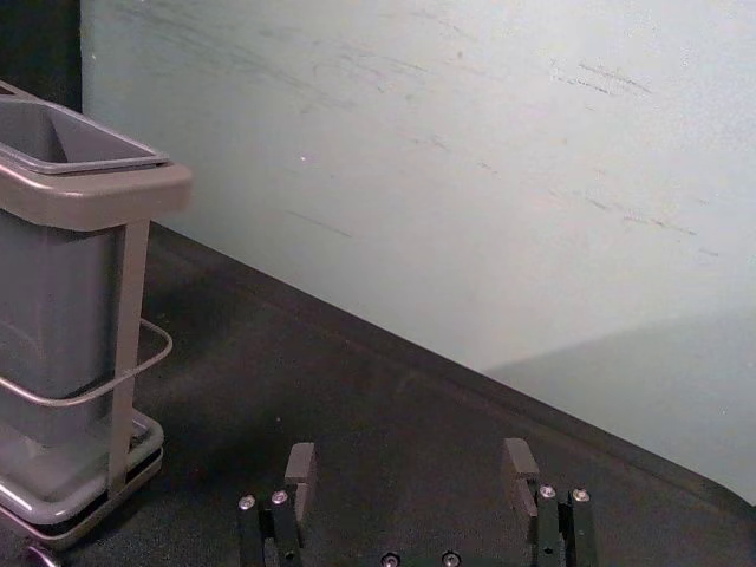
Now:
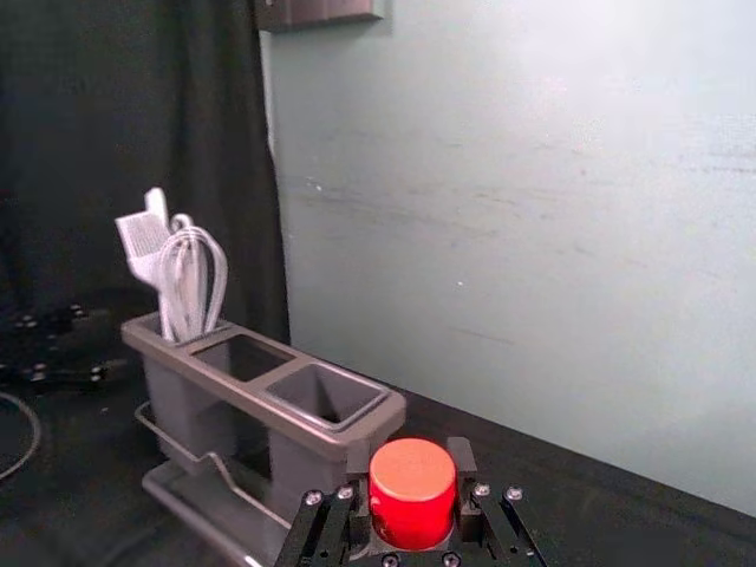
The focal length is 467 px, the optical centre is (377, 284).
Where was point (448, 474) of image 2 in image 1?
moved
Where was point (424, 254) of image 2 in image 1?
[267, 116]
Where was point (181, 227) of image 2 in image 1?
out of view
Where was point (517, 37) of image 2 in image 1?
out of view
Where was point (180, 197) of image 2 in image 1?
out of view
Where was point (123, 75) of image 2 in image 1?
out of view
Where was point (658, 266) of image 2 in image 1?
[506, 174]
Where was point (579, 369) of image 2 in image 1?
[409, 271]
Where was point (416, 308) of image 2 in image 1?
[247, 180]
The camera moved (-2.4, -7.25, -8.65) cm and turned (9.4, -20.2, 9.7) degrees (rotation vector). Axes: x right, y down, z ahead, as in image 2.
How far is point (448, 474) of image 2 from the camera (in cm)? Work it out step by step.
Match in image 1: it moved, so can't triangulate
Estimated depth ≈ 13.4 cm
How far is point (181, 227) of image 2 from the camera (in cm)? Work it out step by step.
Match in image 1: out of view, so can't triangulate
Estimated depth ≈ 36.5 cm
